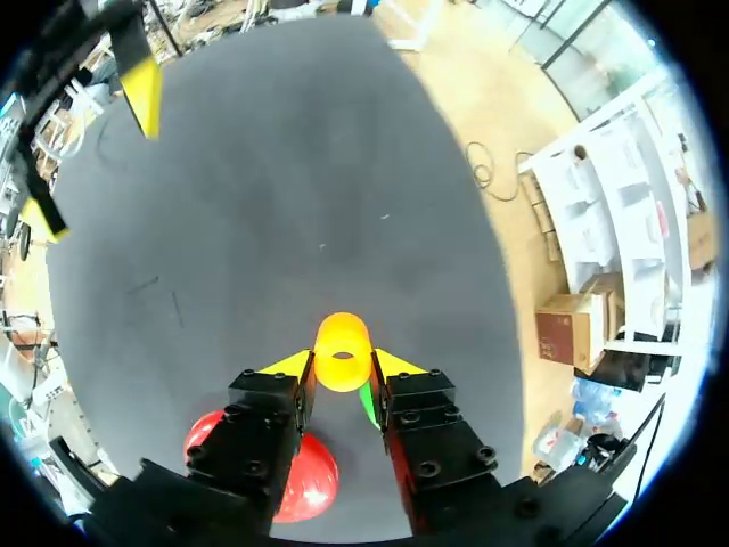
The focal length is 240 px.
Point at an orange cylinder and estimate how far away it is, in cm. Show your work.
Location: (343, 347)
Opposite edges: (314, 352), (371, 352)
Span in the image = 371 - 314 = 57 px
Actual span ≈ 2.7 cm
Depth = focal length × actual span / span in the image = 240 × 2.7 / 57 = 11.4 cm
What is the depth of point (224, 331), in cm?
19.6
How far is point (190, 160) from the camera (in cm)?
20.2
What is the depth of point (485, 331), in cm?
21.6
